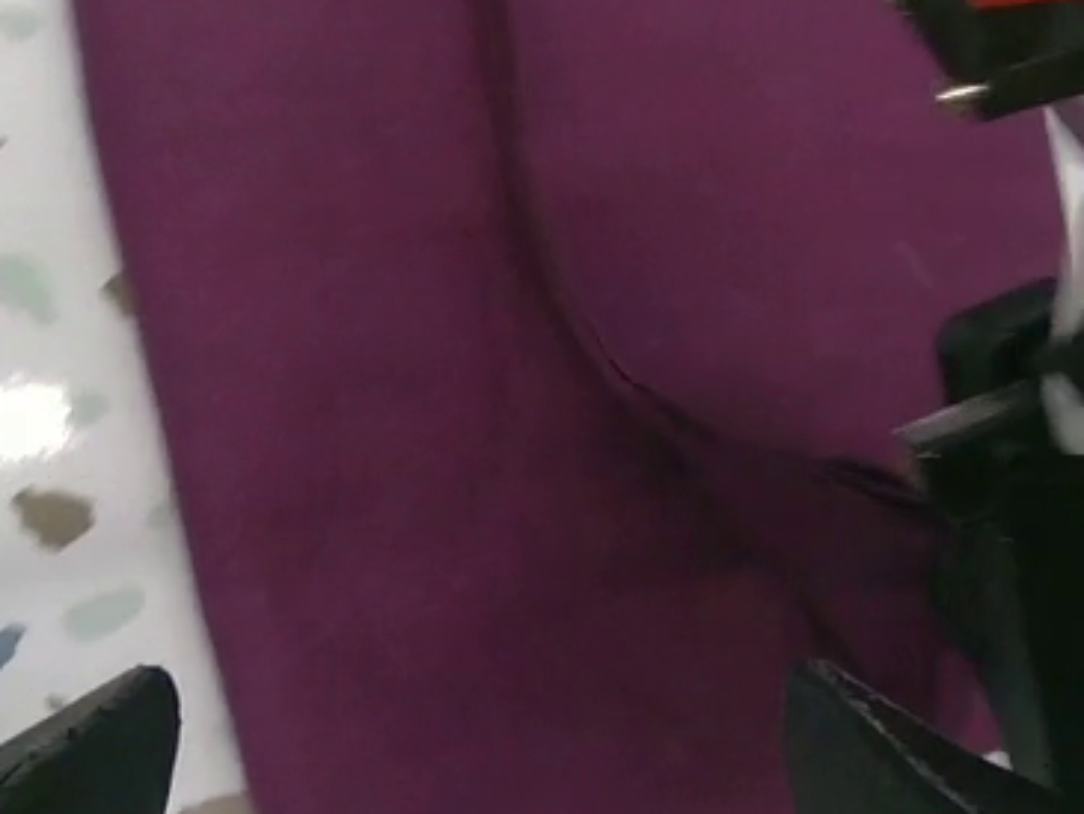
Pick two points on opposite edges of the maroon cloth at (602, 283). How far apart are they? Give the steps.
Real size ≈ 24.8 cm
Edge pixels: (150, 367), (1053, 200)
Size in pixels = sqrt((1053 - 150)^2 + (367 - 200)^2) = 918 px
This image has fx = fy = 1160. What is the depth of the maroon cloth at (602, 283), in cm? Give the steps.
Distance = focal length * real size / size in pixels = 1160 * 24.8 / 918 = 31.3 cm
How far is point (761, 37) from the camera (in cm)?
30.0
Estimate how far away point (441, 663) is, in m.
0.292
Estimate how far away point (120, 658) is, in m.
0.295
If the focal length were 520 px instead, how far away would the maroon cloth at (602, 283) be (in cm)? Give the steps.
Distance = focal length * real size / size in pixels = 520 * 24.8 / 918 = 14.0 cm
